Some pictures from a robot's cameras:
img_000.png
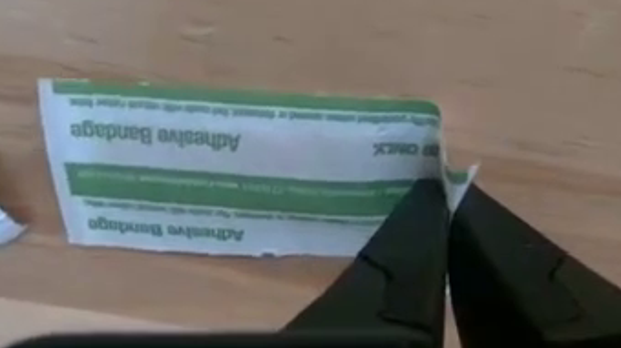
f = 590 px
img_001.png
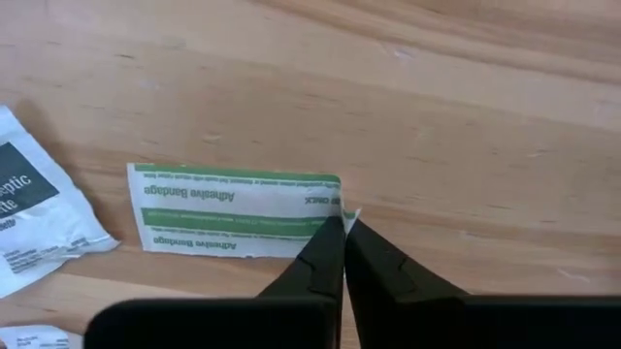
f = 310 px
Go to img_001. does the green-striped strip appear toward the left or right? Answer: Left
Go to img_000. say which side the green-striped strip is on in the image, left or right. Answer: Left
